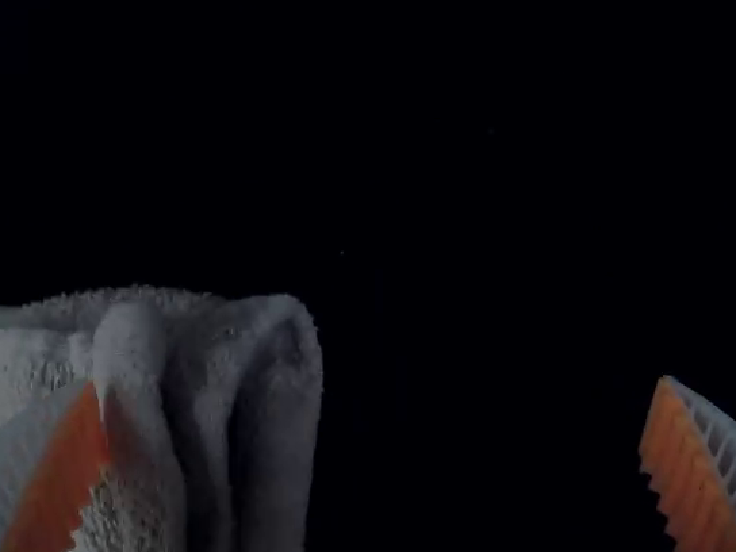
Looking at this photo, what's the depth of the point at (255, 314)? approximately 5.2 inches
Please tell me the depth of the point at (313, 379) as seen from the camera. approximately 5.5 inches
the depth at the point at (253, 413)? approximately 5.3 inches
